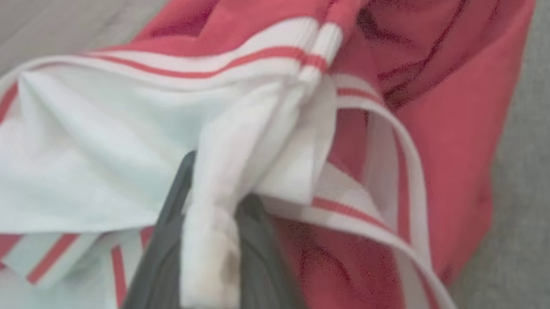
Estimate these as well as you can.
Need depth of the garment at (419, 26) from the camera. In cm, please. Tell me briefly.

The garment at (419, 26) lies at roughly 11.5 centimeters from the camera.

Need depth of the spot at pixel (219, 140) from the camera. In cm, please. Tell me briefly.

The spot at pixel (219, 140) lies at roughly 8.7 centimeters from the camera.

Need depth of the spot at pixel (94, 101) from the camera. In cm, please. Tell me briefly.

The spot at pixel (94, 101) lies at roughly 11.0 centimeters from the camera.

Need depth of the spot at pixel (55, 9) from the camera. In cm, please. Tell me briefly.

The spot at pixel (55, 9) lies at roughly 100.8 centimeters from the camera.

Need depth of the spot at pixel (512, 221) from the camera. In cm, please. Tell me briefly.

The spot at pixel (512, 221) lies at roughly 13.0 centimeters from the camera.

